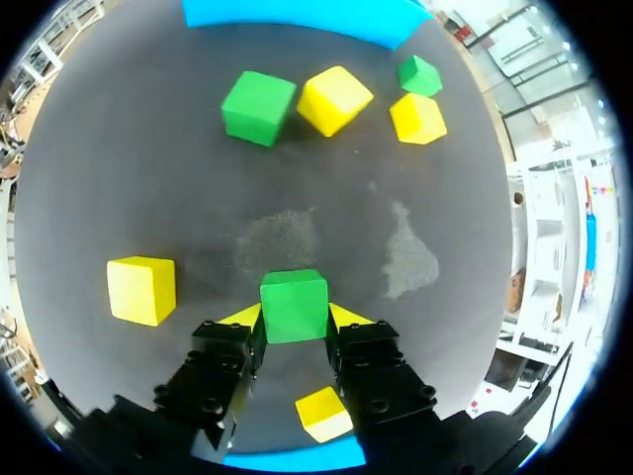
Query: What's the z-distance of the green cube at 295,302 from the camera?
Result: 8.7 cm
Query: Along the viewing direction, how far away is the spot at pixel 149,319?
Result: 7.1 cm
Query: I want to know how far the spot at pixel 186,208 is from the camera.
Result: 10.5 cm
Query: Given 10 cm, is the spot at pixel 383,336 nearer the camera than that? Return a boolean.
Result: true
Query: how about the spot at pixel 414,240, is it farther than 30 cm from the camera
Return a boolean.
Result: false
